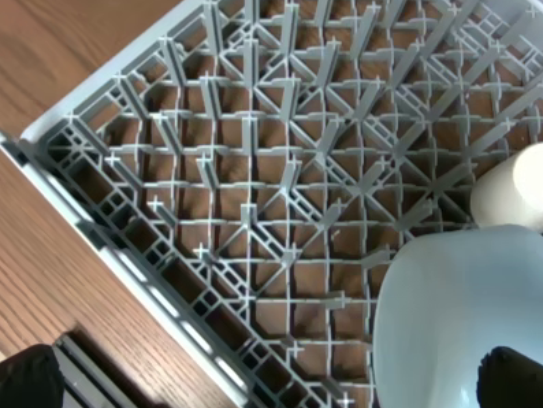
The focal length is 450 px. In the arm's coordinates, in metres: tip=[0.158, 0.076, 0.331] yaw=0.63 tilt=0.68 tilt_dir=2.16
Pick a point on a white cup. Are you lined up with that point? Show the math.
White cup: pixel (534, 186)
Where the gripper would land if it went straight down: (250, 330)
Error right in the picture ≈ 0.216 m
Error up in the picture ≈ 0.113 m
Picture right, in the arm's axes = (cos(yaw), sin(yaw)) = (cos(0.63), sin(0.63)) = (0.808, 0.589)
Picture up, in the arm's axes = (-sin(yaw), cos(yaw)) = (-0.589, 0.808)
Move = error right · picture right + error up · picture up = 0.216 · (0.808, 0.589) + 0.113 · (-0.589, 0.808) = (0.108, 0.219) m
Goal = tip + move = (0.158, 0.076) + (0.108, 0.219) = (0.266, 0.295) m
Length of the move = √(0.108² + 0.219²) = 0.244 m
Lined up (within 0.02 m)? 0.244 ≥ 0.02, so no
